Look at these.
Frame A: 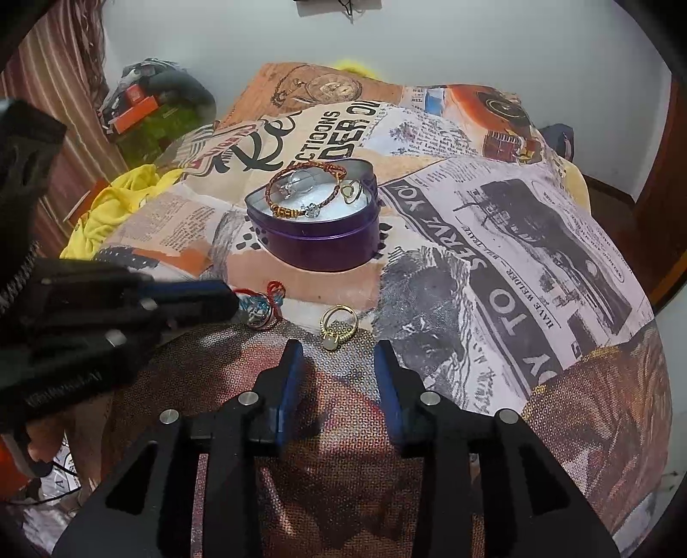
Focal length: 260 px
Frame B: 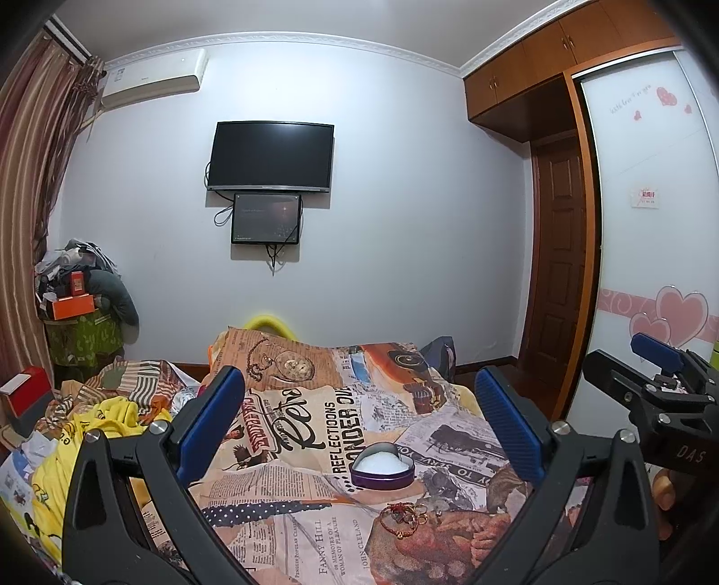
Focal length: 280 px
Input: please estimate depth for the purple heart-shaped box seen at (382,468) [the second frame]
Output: 38.1 cm.
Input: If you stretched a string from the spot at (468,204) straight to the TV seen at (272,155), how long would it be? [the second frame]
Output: 140.1 cm.
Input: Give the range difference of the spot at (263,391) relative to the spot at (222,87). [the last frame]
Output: -59.6 cm.
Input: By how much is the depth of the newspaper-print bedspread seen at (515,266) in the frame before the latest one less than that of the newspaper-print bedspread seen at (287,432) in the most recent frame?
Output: 33.2 cm.
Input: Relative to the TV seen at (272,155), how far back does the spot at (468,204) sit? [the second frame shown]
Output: 46.9 cm.
